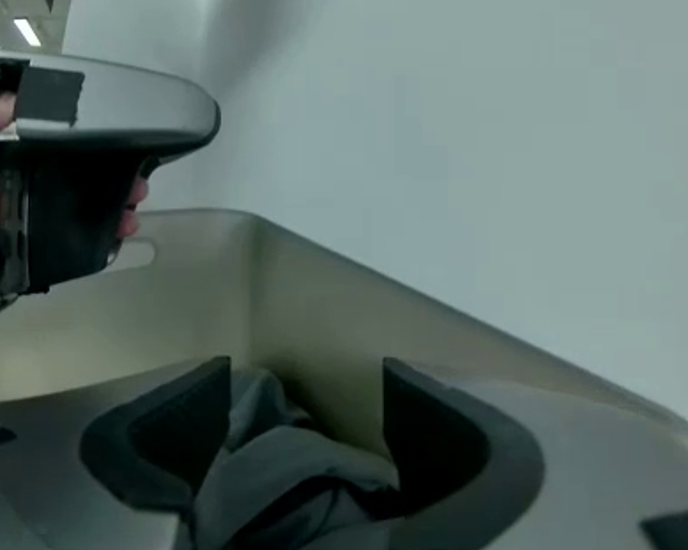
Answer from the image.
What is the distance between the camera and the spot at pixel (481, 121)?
About 9.5 centimetres.
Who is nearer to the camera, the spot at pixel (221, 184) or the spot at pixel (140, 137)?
The spot at pixel (140, 137).
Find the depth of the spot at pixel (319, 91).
About 14.4 centimetres.
